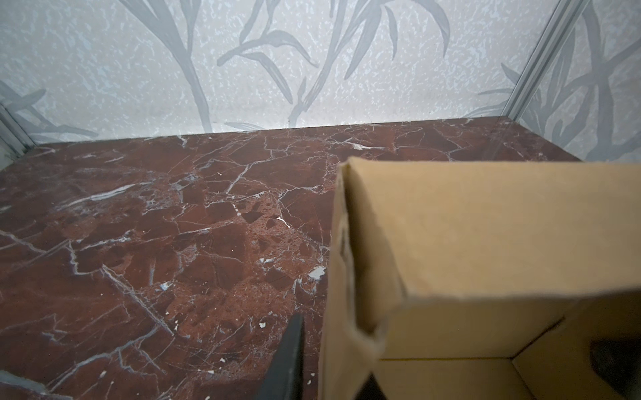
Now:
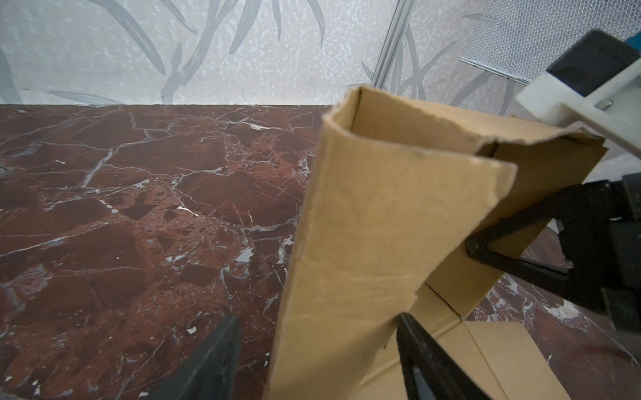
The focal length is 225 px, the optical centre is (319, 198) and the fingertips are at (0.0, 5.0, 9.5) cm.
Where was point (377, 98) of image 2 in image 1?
[355, 179]
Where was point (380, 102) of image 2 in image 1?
[357, 184]
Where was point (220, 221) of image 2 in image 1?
[305, 236]
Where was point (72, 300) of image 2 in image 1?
[204, 273]
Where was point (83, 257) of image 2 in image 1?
[215, 245]
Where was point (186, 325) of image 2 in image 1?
[259, 319]
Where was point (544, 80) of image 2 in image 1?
out of view
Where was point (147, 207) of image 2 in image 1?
[258, 214]
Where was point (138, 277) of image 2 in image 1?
[240, 269]
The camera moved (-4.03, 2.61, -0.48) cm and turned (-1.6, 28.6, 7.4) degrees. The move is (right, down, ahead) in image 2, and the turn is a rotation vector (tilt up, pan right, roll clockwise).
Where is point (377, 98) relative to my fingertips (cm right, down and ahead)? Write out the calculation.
In image 1: (355, 179)
Lens distortion: small
With the camera's turn undone = (355, 179) rotated by (1.6, -28.6, -7.4) degrees = (236, 174)
Parallax in x = 236 - 377 = -141 px
Pixels from centre = 236 - 319 = -83 px
Depth = (focal length * move right - pixels from centre * move ahead) / parallax = (225 * (-4.03) - (-83) * (-0.48)) / (-141) = (-906.75 - 39.84) / (-141) = -946.59 / (-141) = 6.7 cm
Right of the camera ~ 1.7 cm
Down from the camera ~ -2.8 cm
Offset = (right, down, depth) - fingertips = (1.7, -2.8, 6.7) - (0.0, 5.0, 9.5) = (1.7, -7.8, -2.8) cm
Between the fingers? no
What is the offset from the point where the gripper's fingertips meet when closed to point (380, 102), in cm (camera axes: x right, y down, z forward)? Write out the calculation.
In image 1: (357, 184)
Lens distortion: small
With the camera's turn undone = (357, 184) rotated by (1.6, -28.6, -7.4) degrees = (239, 179)
Parallax in x = 239 - 380 = -141 px
Pixels from centre = 239 - 319 = -80 px
Depth = (focal length * move right - pixels from centre * move ahead) / parallax = (225 * (-4.03) - (-80) * (-0.48)) / (-141) = (-906.75 - 38.4) / (-141) = -945.15 / (-141) = 6.7 cm
Right of the camera ~ 1.8 cm
Down from the camera ~ -2.7 cm
Offset = (right, down, depth) - fingertips = (1.8, -2.7, 6.7) - (0.0, 5.0, 9.5) = (1.8, -7.7, -2.8) cm
Between the fingers? no
